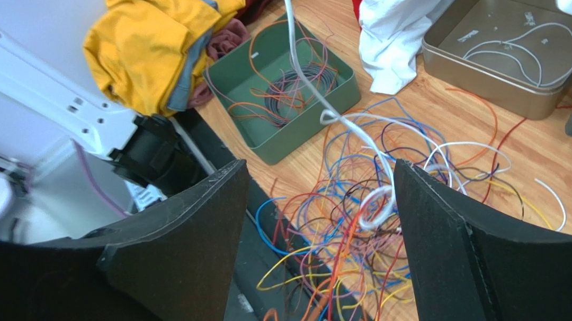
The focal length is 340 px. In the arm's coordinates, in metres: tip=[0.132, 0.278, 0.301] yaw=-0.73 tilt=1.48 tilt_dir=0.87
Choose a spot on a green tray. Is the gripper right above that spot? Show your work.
Green tray: at (272, 141)
Where the gripper would land: (398, 285)
Gap right in the picture ≈ -0.142 m
Gap up in the picture ≈ 0.180 m
Picture right, in the arm's axes = (cos(yaw), sin(yaw)) = (cos(-0.73), sin(-0.73)) = (0.745, -0.667)
Picture up, in the arm's axes = (-sin(yaw), cos(yaw)) = (0.667, 0.745)
Move = gap right × picture right + gap up × picture up = -0.142 × (0.745, -0.667) + 0.180 × (0.667, 0.745) = (0.014, 0.229) m
Target = tip + move = (0.132, 0.278) + (0.014, 0.229) = (0.146, 0.507) m
Distance to move = √(0.014² + 0.229²) = 0.229 m
Lined up (within 0.02 m)? 0.229 ≥ 0.02, so no
